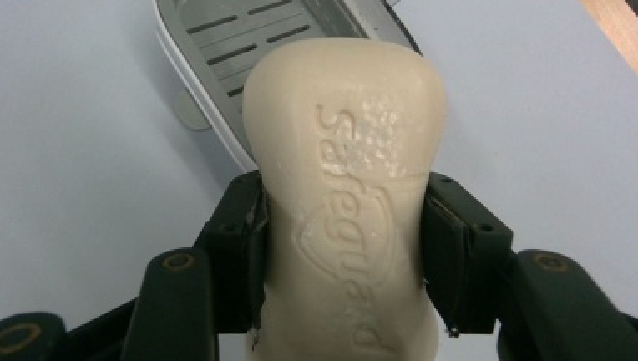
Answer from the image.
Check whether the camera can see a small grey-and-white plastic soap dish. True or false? true
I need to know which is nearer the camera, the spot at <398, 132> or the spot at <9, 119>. spot at <398, 132>
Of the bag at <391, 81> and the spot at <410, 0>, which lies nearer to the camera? can't see any bag
